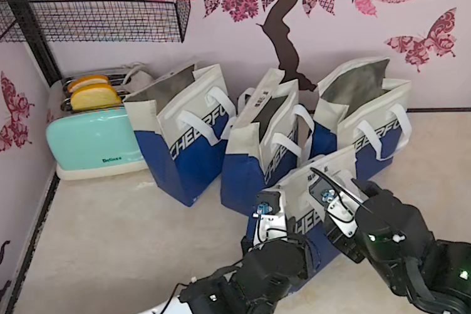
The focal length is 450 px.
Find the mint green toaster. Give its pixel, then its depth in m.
(81, 143), 0.997 m
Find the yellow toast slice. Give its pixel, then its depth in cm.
(89, 97), 99.7 cm
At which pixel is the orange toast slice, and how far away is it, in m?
(81, 81), 1.026 m
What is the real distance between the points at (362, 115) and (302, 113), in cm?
11.9
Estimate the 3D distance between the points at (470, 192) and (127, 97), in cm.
80.1
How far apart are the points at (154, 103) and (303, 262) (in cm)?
47.9
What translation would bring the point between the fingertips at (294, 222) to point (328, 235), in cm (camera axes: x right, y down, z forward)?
4.2, 0.0, -12.5
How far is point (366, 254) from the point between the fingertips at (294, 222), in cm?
19.9
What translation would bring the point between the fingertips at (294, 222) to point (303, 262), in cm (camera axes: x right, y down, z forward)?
0.1, 2.1, -19.8
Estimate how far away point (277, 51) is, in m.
1.141
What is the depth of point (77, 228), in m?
1.021
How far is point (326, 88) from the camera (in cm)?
89.8
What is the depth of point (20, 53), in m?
1.066
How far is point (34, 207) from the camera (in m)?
1.081
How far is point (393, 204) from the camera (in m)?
0.515
